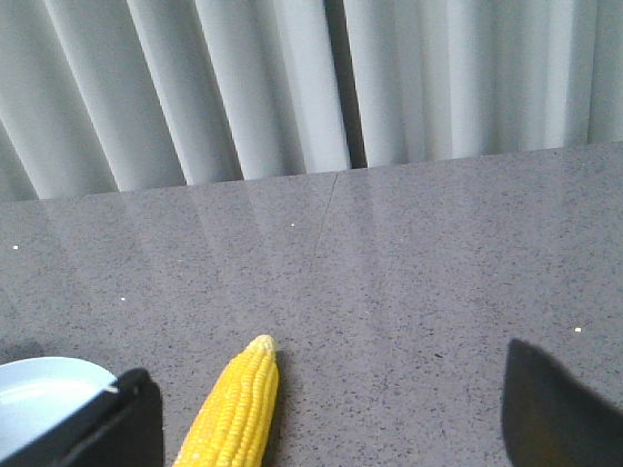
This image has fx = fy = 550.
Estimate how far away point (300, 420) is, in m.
0.388
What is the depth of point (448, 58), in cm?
65.1
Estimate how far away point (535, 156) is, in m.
0.674
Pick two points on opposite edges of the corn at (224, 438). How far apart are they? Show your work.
True span ≈ 4.7 cm
Edge pixels: (190, 429), (263, 450)
Span in the image = √((263 - 190)² + (450 - 429)²) = 76 px
